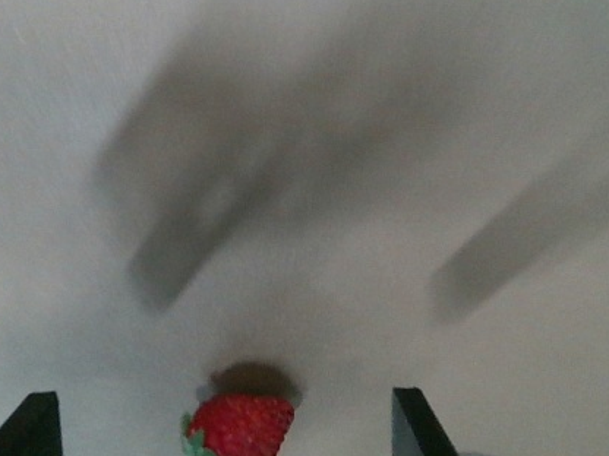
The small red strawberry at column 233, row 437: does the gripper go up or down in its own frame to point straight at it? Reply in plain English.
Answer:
To aim directly at the small red strawberry at column 233, row 437, the end effector must shift, in its own frame, down.
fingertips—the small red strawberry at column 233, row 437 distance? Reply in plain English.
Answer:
The fingertips are 0.034 m from the small red strawberry at column 233, row 437.
